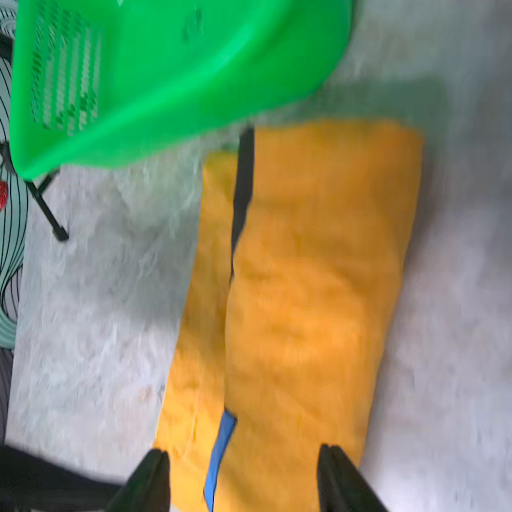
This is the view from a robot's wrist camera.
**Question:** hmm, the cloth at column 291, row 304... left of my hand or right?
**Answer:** right

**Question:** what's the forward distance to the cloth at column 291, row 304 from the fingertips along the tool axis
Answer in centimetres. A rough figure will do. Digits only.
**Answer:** 8

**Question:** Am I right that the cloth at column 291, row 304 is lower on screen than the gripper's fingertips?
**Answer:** no

